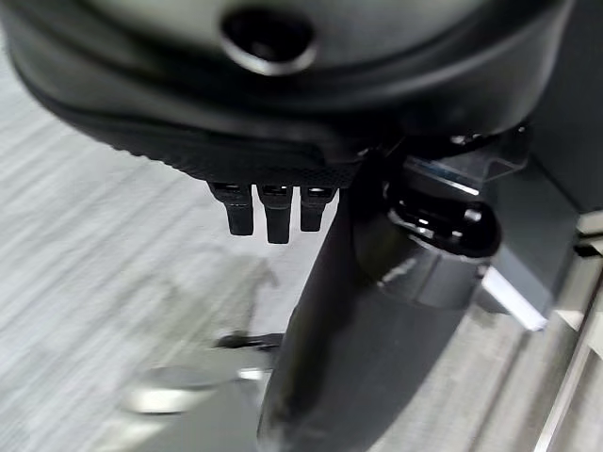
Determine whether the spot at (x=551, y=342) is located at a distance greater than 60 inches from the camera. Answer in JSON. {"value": false}
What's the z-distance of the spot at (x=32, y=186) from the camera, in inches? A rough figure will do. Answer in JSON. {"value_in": 21}
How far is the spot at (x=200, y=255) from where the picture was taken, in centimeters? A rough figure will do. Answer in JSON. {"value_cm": 60}
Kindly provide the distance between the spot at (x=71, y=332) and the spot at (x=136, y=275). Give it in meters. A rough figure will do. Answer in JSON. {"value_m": 0.14}
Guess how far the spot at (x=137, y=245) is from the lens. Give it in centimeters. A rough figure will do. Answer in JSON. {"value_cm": 57}
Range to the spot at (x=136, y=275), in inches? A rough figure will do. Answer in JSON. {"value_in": 22}
